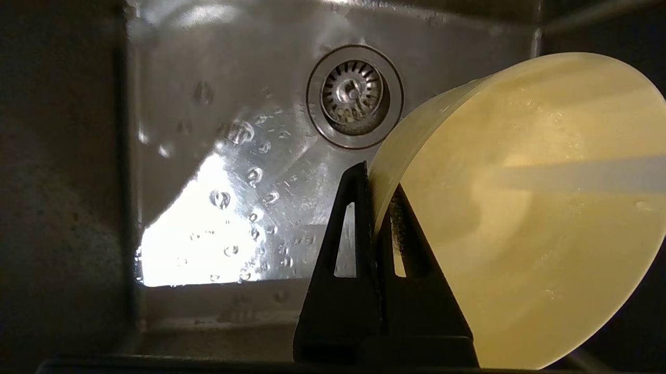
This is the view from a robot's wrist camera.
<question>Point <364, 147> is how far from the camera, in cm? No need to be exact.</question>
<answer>I'd estimate 41 cm.</answer>
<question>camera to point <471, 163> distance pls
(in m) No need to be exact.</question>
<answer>Looks like 0.17 m.</answer>
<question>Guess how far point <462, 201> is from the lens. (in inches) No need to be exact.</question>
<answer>It's 7 in away.</answer>
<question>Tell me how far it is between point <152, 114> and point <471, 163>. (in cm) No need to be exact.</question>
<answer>About 32 cm, straight-line.</answer>
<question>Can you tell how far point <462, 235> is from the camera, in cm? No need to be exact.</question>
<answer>Close to 18 cm.</answer>
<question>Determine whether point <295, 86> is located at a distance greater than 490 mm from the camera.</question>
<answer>no</answer>
